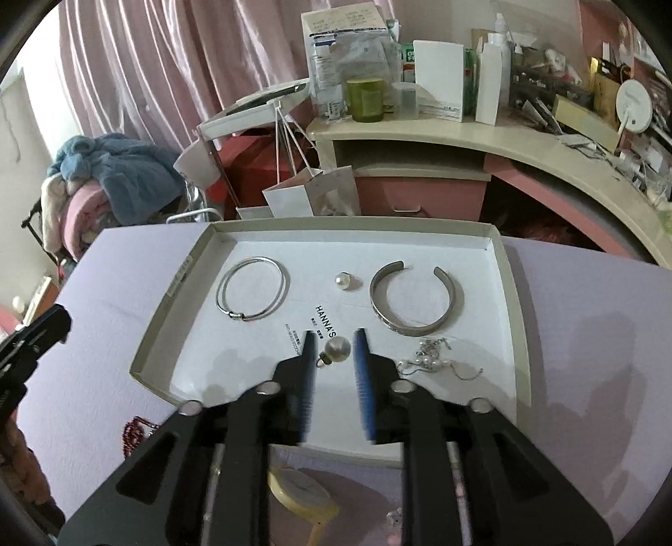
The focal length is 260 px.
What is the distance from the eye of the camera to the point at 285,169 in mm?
533

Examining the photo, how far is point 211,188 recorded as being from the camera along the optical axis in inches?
24.50

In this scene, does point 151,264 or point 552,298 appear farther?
point 151,264

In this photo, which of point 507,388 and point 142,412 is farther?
point 142,412

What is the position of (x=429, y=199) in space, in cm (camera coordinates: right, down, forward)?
(22.2, -17.4, 56.5)

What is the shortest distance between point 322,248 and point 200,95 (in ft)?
2.84

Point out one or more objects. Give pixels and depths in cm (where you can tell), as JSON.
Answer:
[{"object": "small pearl", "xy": [344, 280], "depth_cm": 21.1}, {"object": "yellow band", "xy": [300, 489]}, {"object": "pearl earring", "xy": [336, 350]}, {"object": "open silver cuff", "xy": [418, 300], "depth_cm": 19.6}, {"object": "silver bangle", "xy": [253, 289]}]

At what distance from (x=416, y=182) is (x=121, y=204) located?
0.95 meters

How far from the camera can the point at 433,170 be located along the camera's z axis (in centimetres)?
50.3

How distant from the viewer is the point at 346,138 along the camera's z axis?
0.47 meters

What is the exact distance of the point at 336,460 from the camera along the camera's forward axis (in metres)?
0.13

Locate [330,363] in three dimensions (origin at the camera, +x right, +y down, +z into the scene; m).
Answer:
(-0.004, 0.064, 0.176)

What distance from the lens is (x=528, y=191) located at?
405 mm

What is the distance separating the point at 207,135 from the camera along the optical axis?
0.47m

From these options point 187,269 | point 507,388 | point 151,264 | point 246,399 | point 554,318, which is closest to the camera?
point 246,399

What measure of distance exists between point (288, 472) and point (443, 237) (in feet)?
0.73

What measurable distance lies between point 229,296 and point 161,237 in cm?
20.6

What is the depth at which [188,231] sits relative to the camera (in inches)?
12.60
